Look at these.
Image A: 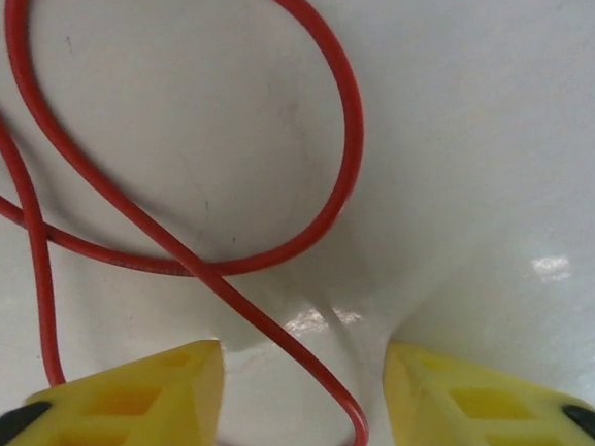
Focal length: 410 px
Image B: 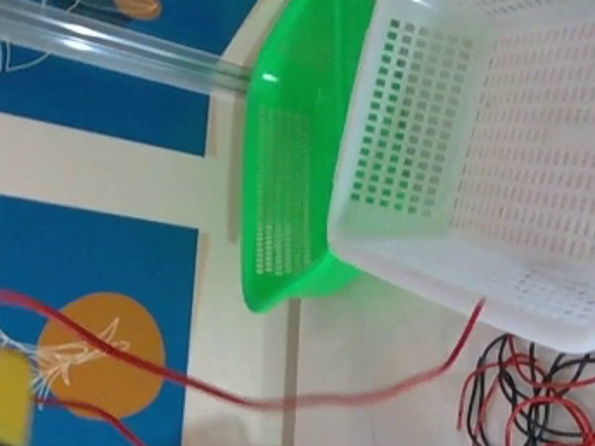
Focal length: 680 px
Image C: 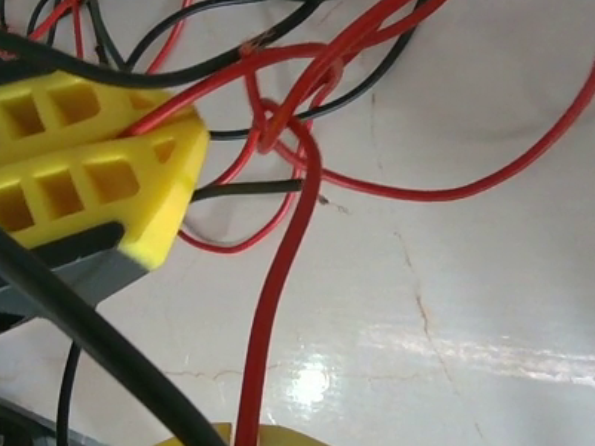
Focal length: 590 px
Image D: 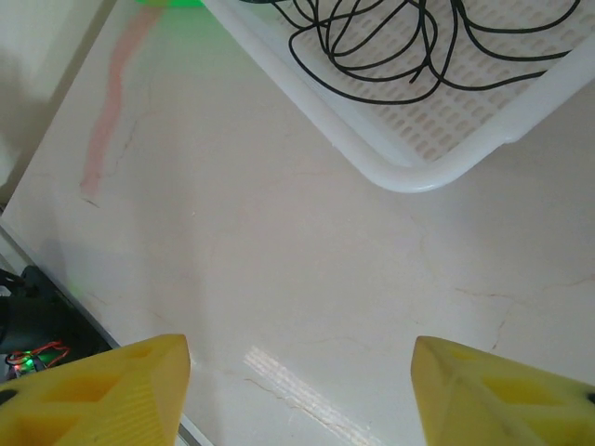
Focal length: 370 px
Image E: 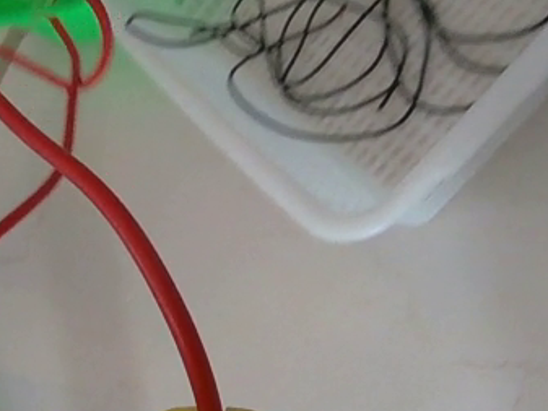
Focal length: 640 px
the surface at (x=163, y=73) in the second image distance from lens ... 99cm
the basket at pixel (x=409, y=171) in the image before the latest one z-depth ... 19cm
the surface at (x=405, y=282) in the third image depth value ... 21cm
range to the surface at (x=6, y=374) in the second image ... 28cm
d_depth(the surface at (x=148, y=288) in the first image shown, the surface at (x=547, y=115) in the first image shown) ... 3cm
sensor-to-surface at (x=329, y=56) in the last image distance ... 47cm
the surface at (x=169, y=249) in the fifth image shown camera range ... 51cm
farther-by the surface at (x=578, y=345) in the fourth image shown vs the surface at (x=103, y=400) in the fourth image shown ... 16cm
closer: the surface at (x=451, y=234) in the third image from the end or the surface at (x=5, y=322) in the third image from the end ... The surface at (x=5, y=322) in the third image from the end
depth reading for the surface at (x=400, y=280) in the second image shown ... 49cm
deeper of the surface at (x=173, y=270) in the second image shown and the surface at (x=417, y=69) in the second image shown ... The surface at (x=173, y=270) in the second image shown
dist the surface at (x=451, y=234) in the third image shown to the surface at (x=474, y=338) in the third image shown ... 4cm
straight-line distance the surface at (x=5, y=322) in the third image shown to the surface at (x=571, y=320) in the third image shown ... 16cm
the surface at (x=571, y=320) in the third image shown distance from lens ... 18cm
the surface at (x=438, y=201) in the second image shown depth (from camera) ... 63cm
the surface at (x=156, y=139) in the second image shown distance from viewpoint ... 97cm
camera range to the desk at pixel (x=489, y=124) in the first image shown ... 7cm
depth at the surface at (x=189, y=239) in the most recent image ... 50cm
